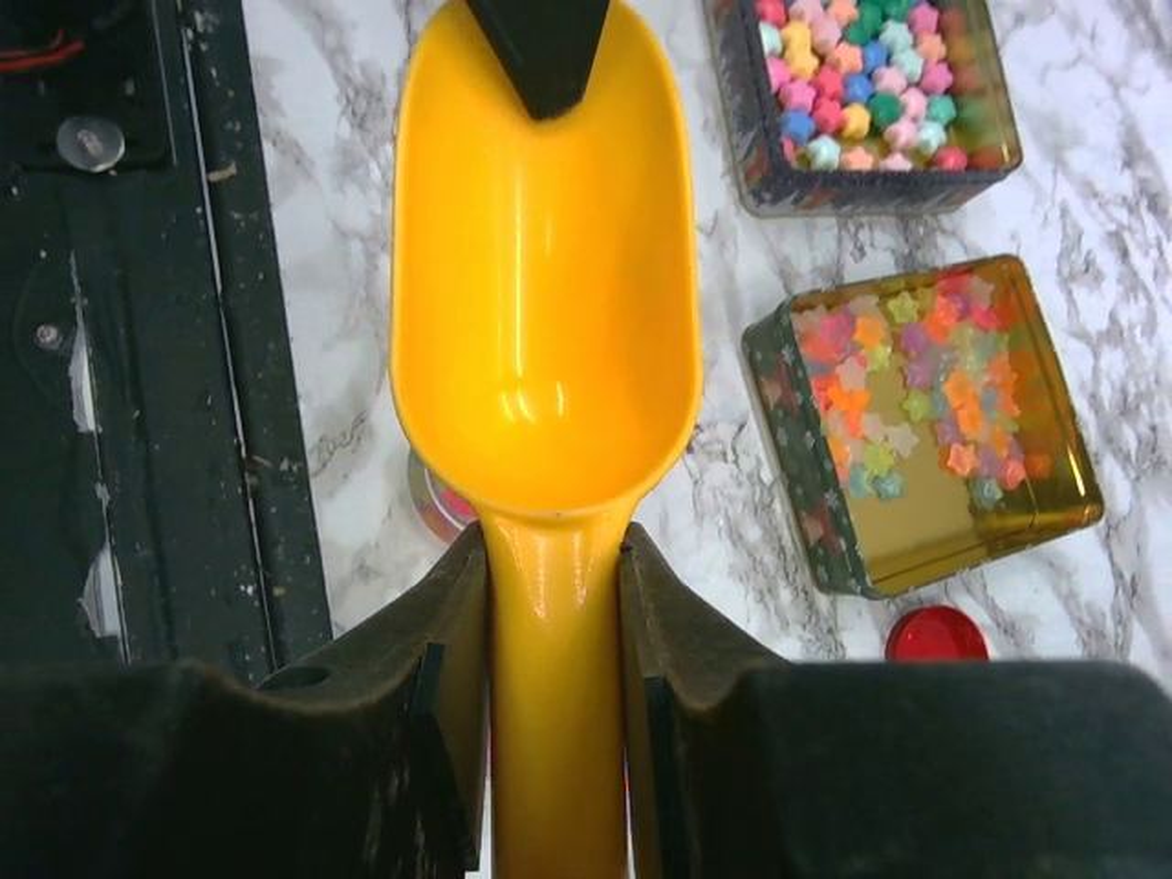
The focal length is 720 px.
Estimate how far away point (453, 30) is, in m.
0.147
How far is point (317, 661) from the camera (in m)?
0.079
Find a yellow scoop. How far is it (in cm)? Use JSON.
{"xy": [546, 325], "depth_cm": 15.7}
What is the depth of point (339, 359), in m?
0.377
